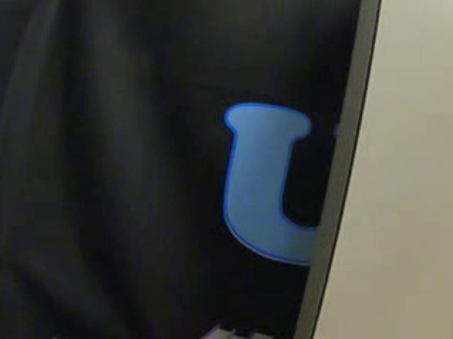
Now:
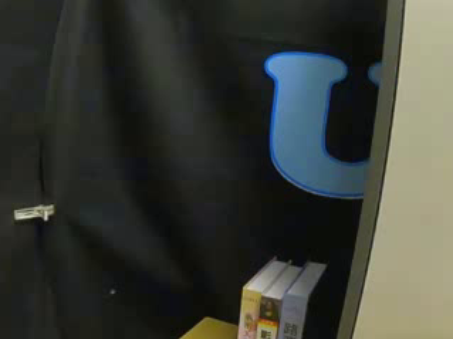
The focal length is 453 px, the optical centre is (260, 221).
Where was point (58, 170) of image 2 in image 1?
[5, 210]
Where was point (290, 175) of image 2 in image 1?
[242, 235]
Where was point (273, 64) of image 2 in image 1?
[234, 115]
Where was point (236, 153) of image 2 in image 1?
[188, 208]
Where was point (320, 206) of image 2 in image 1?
[268, 275]
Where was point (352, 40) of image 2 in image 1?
[319, 95]
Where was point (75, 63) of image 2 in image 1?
[30, 97]
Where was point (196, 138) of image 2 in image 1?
[147, 187]
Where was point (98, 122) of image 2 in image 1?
[48, 163]
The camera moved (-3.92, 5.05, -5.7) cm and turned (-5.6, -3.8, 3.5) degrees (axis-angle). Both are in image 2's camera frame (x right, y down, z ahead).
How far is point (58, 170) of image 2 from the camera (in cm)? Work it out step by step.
Match in image 1: (5, 210)
Lens distortion: too large to triangulate
Depth ≈ 94.6 cm
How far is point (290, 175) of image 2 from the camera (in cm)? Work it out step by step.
Match in image 1: (242, 235)
Lens distortion: too large to triangulate
Depth ≈ 92.6 cm
